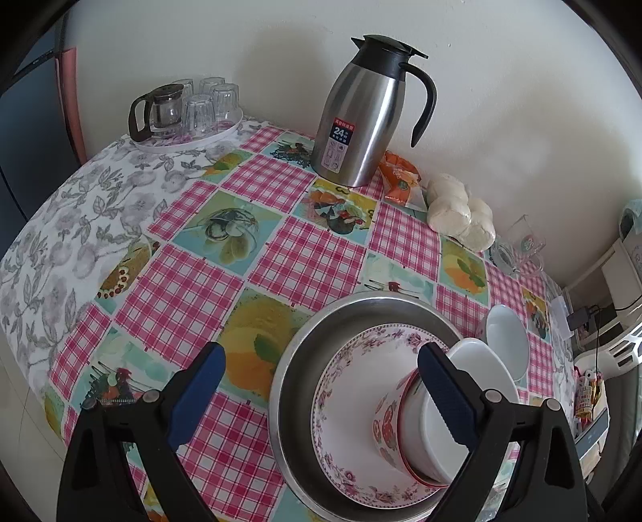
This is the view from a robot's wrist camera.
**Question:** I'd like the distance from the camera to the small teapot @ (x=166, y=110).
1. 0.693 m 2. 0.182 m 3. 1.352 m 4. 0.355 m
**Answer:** 4.

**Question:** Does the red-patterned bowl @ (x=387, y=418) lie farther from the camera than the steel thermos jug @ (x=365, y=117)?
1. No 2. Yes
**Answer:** 1.

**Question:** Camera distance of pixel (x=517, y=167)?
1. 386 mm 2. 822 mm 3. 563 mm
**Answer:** 1.

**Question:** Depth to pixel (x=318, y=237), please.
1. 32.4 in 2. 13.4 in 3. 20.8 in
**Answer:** 2.

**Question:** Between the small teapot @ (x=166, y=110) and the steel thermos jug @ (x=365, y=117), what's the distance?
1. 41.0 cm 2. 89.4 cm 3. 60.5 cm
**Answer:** 1.

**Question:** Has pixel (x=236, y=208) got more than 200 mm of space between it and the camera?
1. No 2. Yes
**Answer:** 2.

